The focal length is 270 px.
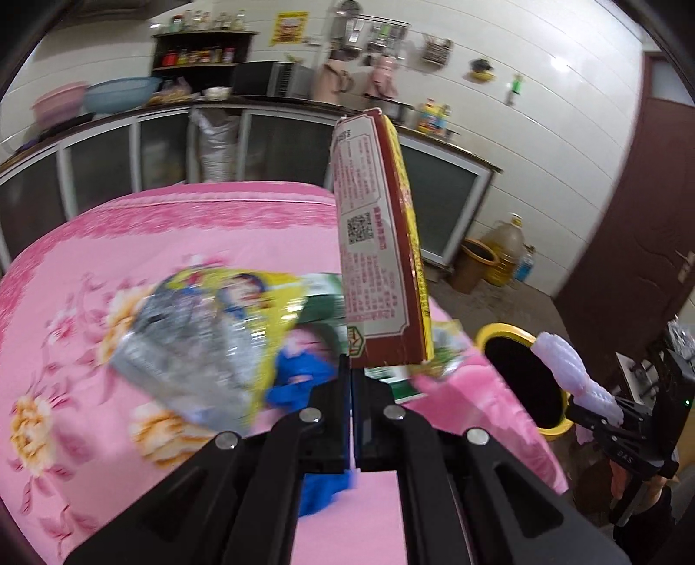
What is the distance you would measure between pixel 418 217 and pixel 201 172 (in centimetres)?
143.3

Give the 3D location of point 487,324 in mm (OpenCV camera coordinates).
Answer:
(760, 156, 1307)

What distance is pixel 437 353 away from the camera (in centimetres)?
23.9

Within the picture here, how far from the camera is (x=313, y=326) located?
30.5cm

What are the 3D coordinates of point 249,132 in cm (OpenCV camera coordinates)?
(-55.2, -91.5, 122.8)

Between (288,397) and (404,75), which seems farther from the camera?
(404,75)

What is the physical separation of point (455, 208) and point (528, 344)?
893 mm

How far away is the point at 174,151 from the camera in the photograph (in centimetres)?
126.6

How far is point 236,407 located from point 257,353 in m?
0.05

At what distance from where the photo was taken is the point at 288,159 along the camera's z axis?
1.29 meters

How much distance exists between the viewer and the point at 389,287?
0.10m

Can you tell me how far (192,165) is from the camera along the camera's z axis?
1410 mm

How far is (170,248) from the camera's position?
0.35 metres

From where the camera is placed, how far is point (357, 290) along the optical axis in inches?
4.17

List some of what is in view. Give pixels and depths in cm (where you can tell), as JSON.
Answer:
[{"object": "netting", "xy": [572, 374]}, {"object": "pink floral cloth", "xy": [182, 235], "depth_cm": 38.4}, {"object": "dark door", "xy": [638, 217]}, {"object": "bin", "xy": [517, 382], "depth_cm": 50.9}]

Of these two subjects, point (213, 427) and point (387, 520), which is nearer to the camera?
point (387, 520)

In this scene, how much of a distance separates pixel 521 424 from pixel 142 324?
0.45m

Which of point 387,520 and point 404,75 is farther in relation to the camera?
point 404,75
